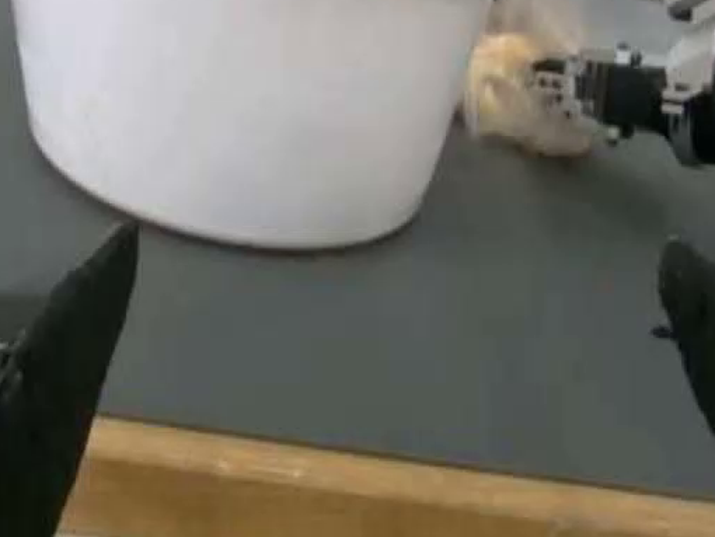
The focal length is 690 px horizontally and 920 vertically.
Prompt: Which has more distance from the camera: the spot at (596, 191) or the white bowl seen at (234, 76)?
[1] the spot at (596, 191) [2] the white bowl seen at (234, 76)
Response: 1

Prompt: I want to know how far the spot at (318, 384) is from the camera.
[1] 36.7 cm [2] 13.4 cm [3] 22.2 cm
Response: 3

Prompt: What is the direct line distance between the spot at (269, 321) and the white bowl seen at (234, 76)?
[1] 1.5 cm [2] 3.1 cm [3] 13.9 cm [4] 6.6 cm
Response: 4

Prompt: What is the direct line distance between the spot at (426, 490) and the spot at (670, 383)?
[1] 27.3 cm [2] 18.4 cm [3] 12.4 cm
Response: 3

